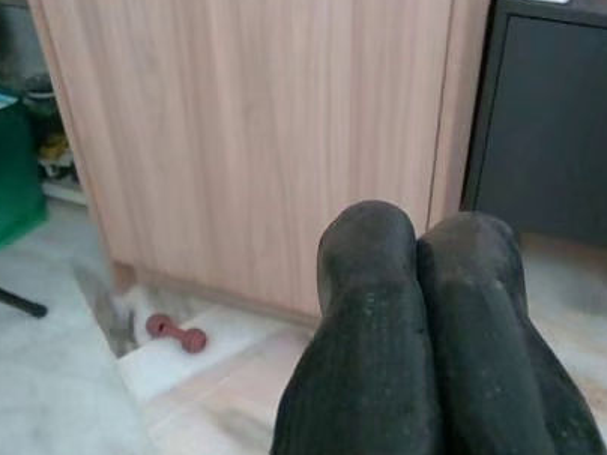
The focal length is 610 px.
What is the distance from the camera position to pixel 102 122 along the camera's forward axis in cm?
84.7

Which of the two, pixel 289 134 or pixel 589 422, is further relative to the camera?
pixel 289 134

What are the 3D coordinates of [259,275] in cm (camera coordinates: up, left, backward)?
(-6.9, 6.3, -89.3)

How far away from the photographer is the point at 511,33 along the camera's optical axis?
70.8 cm

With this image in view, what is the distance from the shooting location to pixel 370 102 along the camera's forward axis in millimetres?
668

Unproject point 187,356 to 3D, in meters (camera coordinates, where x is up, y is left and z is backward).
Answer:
(-0.196, 0.175, -0.945)

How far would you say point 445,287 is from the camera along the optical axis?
0.08m

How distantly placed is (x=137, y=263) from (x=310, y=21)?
51.4 centimetres

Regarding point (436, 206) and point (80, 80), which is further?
point (80, 80)

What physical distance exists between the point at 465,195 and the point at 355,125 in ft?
0.83

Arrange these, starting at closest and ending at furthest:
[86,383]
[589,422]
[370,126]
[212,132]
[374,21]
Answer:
[589,422], [374,21], [370,126], [212,132], [86,383]

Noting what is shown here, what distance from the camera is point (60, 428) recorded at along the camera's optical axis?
0.86m

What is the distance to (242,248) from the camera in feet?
2.87

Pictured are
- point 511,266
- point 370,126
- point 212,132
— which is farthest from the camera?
point 212,132

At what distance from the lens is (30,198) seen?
1.20m

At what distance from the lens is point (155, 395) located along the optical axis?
2.926 ft

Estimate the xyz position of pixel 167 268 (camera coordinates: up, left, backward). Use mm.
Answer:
(-62, 208, -962)

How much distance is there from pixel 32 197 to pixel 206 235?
1.632 ft

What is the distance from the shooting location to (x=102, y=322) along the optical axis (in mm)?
1007

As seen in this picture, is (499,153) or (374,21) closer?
(374,21)

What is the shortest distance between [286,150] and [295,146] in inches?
0.59

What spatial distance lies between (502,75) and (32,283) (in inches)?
33.22

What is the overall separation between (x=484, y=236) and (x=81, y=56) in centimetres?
80.5
